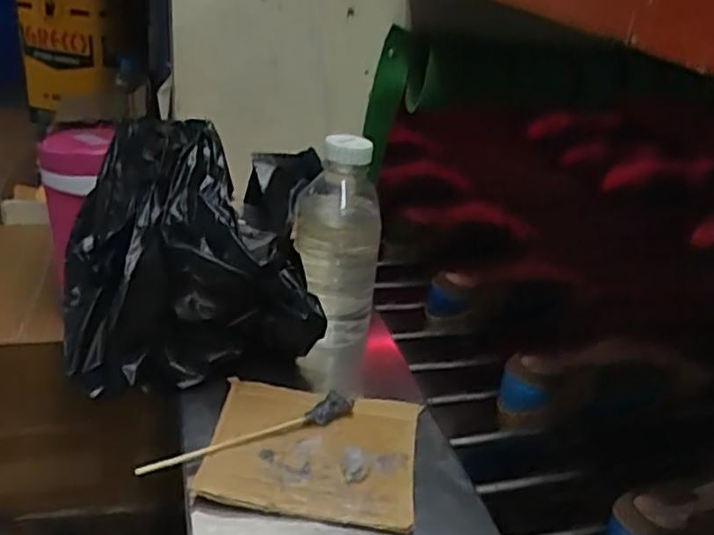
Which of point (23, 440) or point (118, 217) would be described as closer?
point (118, 217)

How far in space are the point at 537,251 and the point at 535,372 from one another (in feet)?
1.073

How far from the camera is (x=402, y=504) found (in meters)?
0.553

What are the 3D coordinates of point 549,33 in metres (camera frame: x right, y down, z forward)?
(0.233, -0.285, 0.851)

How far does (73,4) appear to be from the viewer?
164.4cm

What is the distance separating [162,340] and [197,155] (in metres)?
0.170

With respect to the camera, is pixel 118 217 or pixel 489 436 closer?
pixel 118 217

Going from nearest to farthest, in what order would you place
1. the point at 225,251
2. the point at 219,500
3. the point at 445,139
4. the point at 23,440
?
the point at 219,500 < the point at 225,251 < the point at 23,440 < the point at 445,139

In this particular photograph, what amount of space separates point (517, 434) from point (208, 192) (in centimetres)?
39.9

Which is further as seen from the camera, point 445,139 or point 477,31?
point 445,139

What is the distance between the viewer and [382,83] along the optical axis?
34.56 inches

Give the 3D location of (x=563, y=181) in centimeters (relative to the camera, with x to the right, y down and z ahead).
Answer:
(44.1, -18.4, 149.9)

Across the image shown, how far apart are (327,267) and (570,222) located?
2.683ft

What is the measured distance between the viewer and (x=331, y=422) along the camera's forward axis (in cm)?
63.1

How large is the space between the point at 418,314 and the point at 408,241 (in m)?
0.173

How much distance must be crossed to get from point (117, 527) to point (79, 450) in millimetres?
176

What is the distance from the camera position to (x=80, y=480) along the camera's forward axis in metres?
0.941

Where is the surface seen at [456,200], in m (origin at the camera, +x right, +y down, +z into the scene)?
(0.156, -0.105, 1.097)

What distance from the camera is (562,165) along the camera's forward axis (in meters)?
1.509

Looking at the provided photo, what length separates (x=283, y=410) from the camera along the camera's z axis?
24.77 inches

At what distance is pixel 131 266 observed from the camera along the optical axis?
2.016 ft

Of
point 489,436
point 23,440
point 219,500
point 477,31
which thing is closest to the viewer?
point 219,500

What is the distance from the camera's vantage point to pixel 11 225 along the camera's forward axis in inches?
43.05
